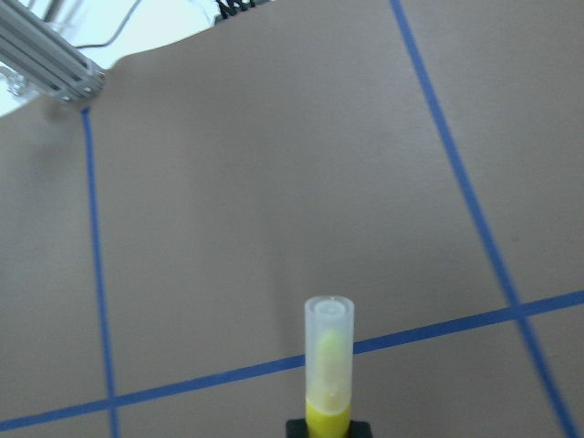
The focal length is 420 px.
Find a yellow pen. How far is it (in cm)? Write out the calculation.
Location: (329, 315)
Edge pixels: (306, 367), (351, 367)
Apparent span = 351 − 306 = 45 px
Physical span ≈ 1.6 cm
Depth = focal length × physical span ÷ apparent span = 420 × 1.6 ÷ 45 = 14.9 cm
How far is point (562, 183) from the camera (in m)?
0.356
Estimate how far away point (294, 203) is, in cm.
42.1
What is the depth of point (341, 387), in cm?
14.5
